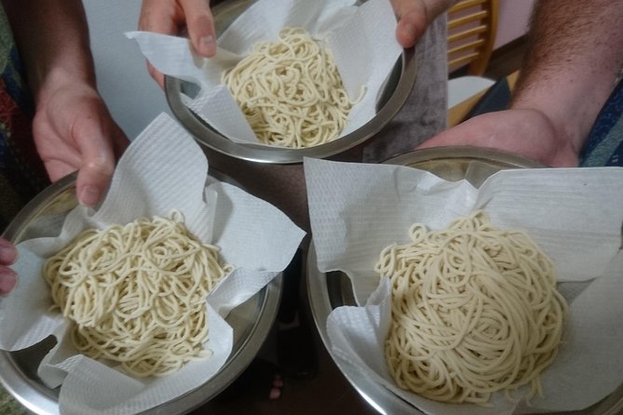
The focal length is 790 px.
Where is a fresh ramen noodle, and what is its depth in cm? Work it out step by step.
Pixel: (470, 311)
Edge pixels: (448, 227), (487, 402)
Apparent span = sqrt((487 - 448)^2 + (402 - 227)^2) = 179 px
Actual span: about 12.5 cm
Distance = focal length * actual span / apparent span = 790 * 12.5 / 179 = 55.2 cm
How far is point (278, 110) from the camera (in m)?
0.681
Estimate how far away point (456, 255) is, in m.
0.569
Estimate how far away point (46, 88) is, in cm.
67.0
